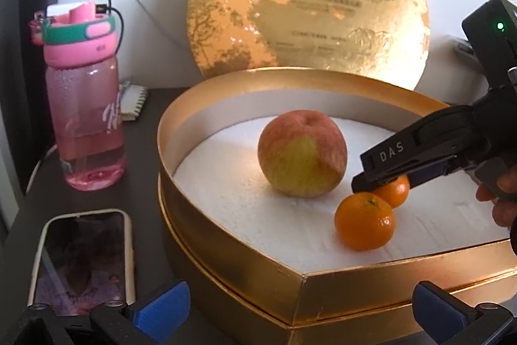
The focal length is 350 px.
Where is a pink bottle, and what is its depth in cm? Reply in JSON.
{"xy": [80, 40], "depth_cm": 21.5}
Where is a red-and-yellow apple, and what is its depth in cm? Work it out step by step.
Pixel: (300, 147)
Endpoints: (257, 153), (346, 153)
Span in pixels = 346 − 257 = 89 px
True span ≈ 7.6 cm
Depth = focal length × true span / span in pixels = 350 × 7.6 / 89 = 29.9 cm
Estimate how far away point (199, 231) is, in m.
0.186
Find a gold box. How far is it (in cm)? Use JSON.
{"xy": [292, 315], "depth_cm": 17.4}
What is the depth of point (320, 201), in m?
0.317
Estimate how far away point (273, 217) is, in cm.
29.0
